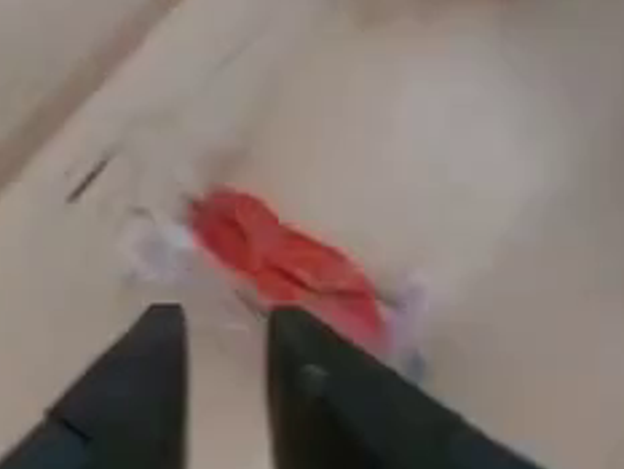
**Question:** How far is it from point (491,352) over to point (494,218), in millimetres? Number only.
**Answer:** 30

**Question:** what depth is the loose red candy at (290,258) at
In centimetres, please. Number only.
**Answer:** 19.5

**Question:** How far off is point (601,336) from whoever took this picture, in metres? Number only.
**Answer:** 0.212

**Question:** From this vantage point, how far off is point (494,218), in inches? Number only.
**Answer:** 8.1

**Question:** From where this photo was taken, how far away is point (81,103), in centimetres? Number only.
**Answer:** 18.6

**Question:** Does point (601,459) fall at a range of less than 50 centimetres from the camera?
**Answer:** Yes

